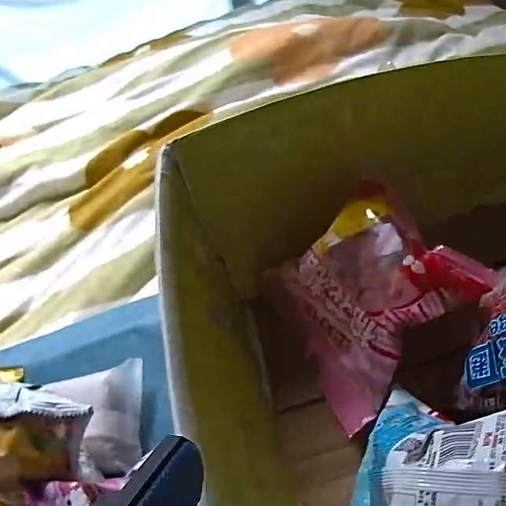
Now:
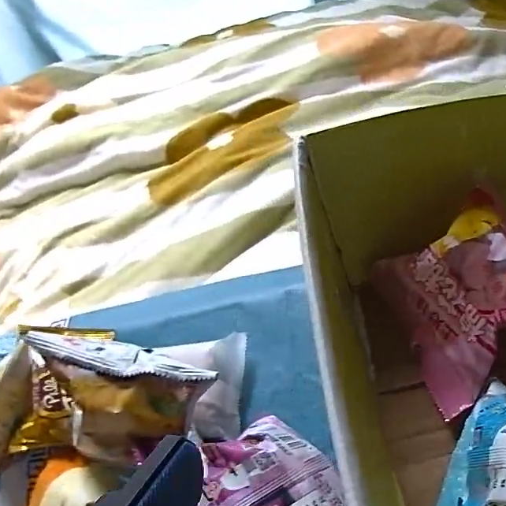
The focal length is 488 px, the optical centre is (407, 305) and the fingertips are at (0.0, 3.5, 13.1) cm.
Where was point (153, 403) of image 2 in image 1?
[34, 442]
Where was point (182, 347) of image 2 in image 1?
[82, 379]
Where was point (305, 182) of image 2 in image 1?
[167, 191]
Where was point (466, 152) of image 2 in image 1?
[354, 140]
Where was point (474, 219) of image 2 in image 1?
[359, 211]
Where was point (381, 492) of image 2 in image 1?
out of view
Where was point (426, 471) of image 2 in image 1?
[334, 492]
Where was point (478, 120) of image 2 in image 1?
[363, 103]
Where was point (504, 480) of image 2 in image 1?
out of view
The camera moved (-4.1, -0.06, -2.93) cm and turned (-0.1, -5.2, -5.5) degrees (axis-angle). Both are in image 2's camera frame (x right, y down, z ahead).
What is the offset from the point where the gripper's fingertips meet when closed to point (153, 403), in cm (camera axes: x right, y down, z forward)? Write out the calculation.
Same point in image 1: (34, 442)
Lens distortion: too large to triangulate
Depth by eye ≈ 23.4 cm
Right of the camera ≈ -13.7 cm
Down from the camera ≈ 5.3 cm
Offset = (right, down, depth) − fingertips = (-13.7, 5.3, 23.4) − (0.0, 3.5, 13.1) = (-13.7, 1.8, 10.3) cm
Would the fingertips close on that exact spot? no
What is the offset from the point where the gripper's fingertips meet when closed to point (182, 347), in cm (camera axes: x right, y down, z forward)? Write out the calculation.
Same point in image 1: (82, 379)
Lens distortion: too large to triangulate
Depth by eye ≈ 32.9 cm
Right of the camera ≈ -16.5 cm
Down from the camera ≈ 3.1 cm
Offset = (right, down, depth) − fingertips = (-16.5, 3.1, 32.9) − (0.0, 3.5, 13.1) = (-16.5, -0.4, 19.8) cm
Would the fingertips close on that exact spot? no
